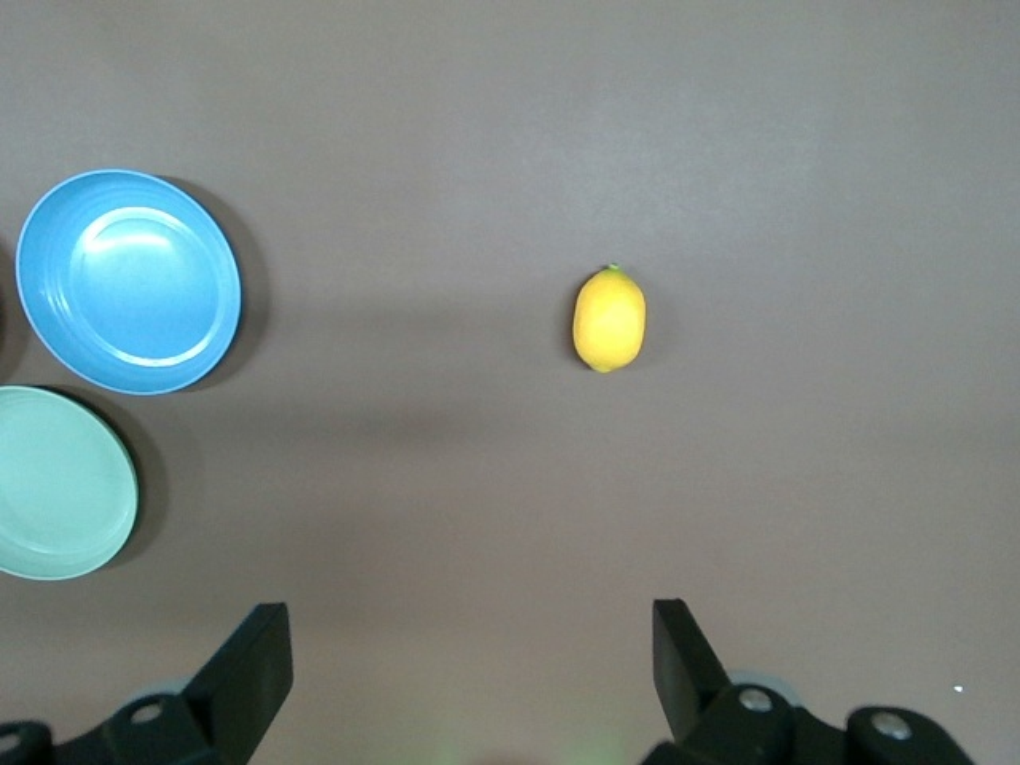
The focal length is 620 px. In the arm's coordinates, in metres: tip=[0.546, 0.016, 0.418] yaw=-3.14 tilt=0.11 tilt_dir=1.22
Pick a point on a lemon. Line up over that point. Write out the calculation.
Lemon: at (611, 298)
Spot straight below the gripper: (514, 351)
Offset right in the image ≈ 0.082 m
Offset up in the image ≈ 0.052 m
Image right, in the arm's axes = (cos(yaw), sin(yaw)) = (cos(-3.14), sin(-3.14)) = (-1.000, -0.002)
Image up, in the arm's axes = (-sin(yaw), cos(yaw)) = (0.002, -1.000)
Move = offset right * image right + offset up * image up = 0.082 * (-1.000, -0.002) + 0.052 * (0.002, -1.000) = (-0.082, -0.052) m
Goal = tip + move = (0.546, 0.016) + (-0.082, -0.052) = (0.464, -0.036) m
Length of the move = sqrt((-0.082)^2 + (-0.052)^2) = 0.097 m
Lined up before the move (within 0.02 m)? 0.097 >= 0.02, so no
